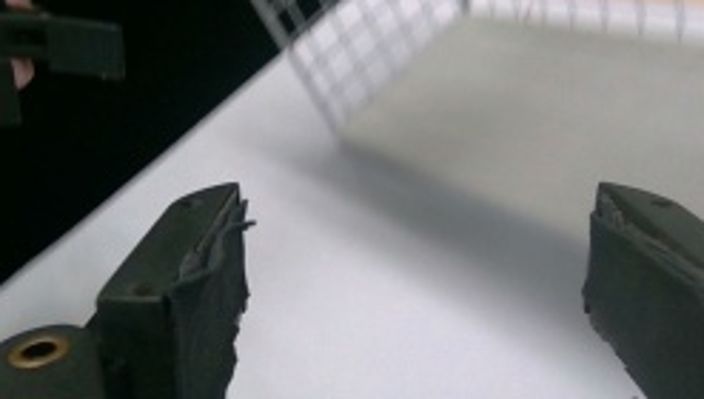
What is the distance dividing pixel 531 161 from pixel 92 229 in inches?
14.97

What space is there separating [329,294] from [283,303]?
0.103 feet

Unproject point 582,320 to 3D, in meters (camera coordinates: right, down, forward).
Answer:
(0.109, 0.057, 0.290)

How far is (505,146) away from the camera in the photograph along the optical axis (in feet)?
1.241

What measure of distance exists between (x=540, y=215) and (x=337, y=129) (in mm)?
187

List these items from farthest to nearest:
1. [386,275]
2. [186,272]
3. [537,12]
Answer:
[537,12], [386,275], [186,272]

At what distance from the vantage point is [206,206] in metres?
0.088

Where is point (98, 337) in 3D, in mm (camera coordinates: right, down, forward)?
(-27, 15, 67)

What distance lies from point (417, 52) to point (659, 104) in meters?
0.204

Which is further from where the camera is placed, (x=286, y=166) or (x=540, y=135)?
(x=286, y=166)

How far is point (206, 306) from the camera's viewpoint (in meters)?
0.077

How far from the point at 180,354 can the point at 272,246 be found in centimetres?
35.8

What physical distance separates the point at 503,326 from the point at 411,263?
0.235 feet

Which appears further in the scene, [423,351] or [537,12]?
[537,12]

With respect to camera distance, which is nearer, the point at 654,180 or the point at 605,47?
the point at 654,180

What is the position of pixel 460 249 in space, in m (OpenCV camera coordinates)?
(0.062, 0.028, 0.352)

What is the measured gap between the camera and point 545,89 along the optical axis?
1.288 ft

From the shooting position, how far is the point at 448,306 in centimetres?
32.8

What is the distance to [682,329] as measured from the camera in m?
0.073

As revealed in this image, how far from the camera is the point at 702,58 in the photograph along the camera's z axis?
0.348 meters

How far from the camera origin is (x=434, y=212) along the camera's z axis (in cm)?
38.0

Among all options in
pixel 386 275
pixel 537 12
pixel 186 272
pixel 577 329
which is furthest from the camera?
pixel 537 12

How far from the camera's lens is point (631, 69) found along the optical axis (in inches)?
14.53
